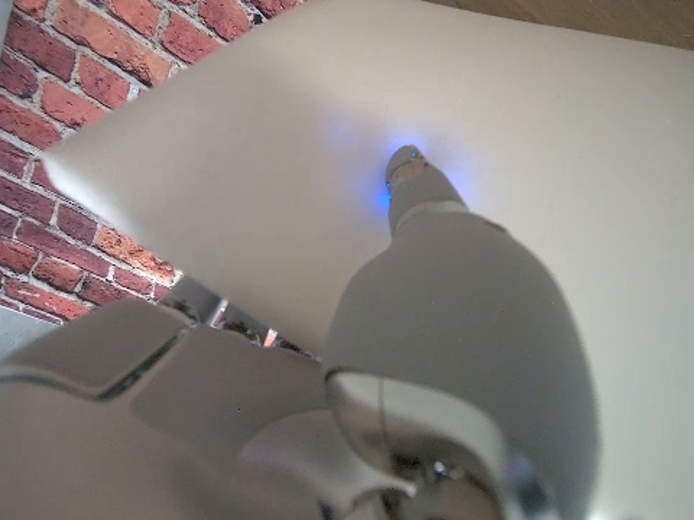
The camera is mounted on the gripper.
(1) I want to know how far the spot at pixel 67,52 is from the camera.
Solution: About 538 mm
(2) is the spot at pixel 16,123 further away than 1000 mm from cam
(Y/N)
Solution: N
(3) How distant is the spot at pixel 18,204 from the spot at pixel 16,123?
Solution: About 153 mm
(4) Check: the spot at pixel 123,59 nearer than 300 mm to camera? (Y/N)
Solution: N
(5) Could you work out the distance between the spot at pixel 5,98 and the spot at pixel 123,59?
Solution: About 234 mm
